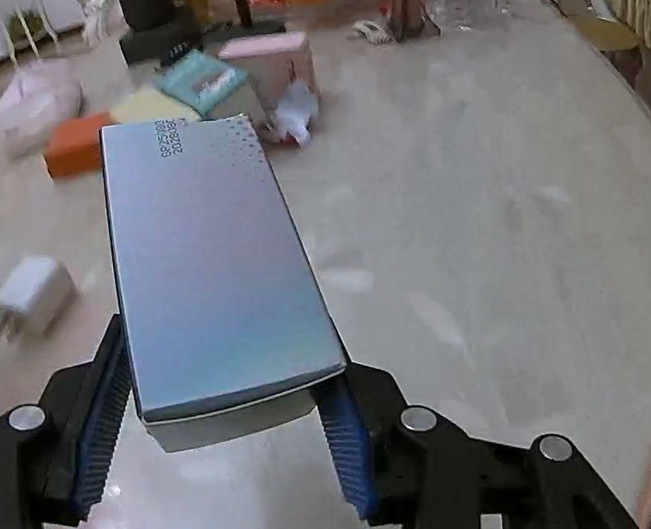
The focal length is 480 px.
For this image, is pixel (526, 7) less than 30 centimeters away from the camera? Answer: no
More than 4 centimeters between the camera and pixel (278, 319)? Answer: yes
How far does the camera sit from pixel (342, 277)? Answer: about 26.2 centimeters
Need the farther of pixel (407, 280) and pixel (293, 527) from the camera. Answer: pixel (407, 280)
